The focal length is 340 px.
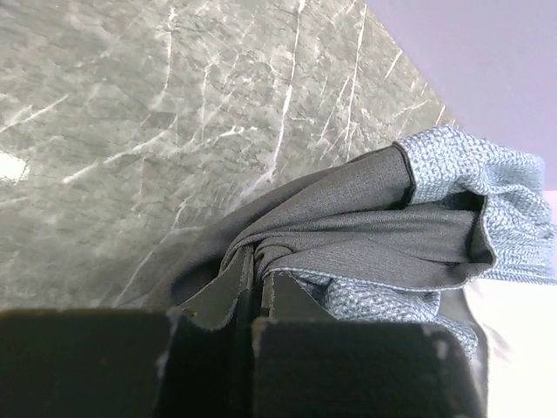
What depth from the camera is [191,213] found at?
28.3 cm

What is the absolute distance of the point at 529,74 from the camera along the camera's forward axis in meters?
0.468

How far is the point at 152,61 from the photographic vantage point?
0.258m

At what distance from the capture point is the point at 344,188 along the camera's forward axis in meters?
0.138

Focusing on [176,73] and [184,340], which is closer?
[184,340]

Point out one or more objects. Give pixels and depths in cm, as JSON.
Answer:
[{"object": "bunched pillowcase", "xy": [365, 231], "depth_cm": 14.2}]

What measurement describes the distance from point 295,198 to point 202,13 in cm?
22.7

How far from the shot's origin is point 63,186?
224mm

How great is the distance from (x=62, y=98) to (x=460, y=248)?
0.818 ft

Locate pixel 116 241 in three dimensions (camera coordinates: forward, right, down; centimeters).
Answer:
(24.6, -11.7, 2.2)

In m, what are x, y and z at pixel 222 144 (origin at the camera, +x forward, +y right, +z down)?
(0.300, -0.048, -0.058)

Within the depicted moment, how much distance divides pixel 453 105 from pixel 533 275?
1.629ft

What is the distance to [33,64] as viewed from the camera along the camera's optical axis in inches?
8.29

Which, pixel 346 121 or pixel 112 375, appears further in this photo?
pixel 346 121

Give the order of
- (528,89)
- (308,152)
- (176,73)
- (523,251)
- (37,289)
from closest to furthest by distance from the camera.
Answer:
(523,251)
(37,289)
(176,73)
(308,152)
(528,89)

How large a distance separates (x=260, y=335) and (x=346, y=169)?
4.59 inches

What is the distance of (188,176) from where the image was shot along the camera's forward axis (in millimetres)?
281

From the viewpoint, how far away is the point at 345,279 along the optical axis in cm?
12.3
